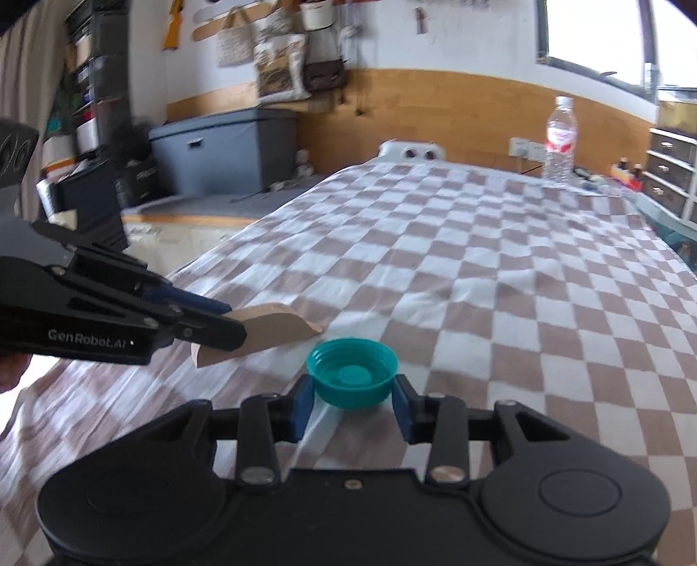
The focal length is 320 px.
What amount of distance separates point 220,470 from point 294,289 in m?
0.170

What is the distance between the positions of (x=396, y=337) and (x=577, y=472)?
17.0cm

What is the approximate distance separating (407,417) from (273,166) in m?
1.436

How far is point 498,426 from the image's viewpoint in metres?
0.081

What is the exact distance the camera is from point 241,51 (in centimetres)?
123.7

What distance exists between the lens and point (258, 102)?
1.353m

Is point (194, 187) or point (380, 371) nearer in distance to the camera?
point (380, 371)

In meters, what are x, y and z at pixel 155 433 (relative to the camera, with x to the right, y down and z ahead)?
(-0.053, 0.034, 0.068)

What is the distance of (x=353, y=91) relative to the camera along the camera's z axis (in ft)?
4.125

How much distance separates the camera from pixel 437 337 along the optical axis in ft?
0.713

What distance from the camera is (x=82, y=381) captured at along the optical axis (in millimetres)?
168

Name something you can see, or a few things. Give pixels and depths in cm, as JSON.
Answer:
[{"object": "teal cap", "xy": [353, 378], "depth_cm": 15.3}]

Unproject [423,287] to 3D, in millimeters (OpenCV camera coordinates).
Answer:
(57, -13, 271)

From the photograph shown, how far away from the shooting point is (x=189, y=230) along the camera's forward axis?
50.35 inches

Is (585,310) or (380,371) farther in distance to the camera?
(585,310)

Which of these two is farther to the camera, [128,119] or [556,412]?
[128,119]

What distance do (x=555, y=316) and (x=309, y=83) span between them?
57.34 inches

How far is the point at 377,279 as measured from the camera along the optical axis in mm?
281
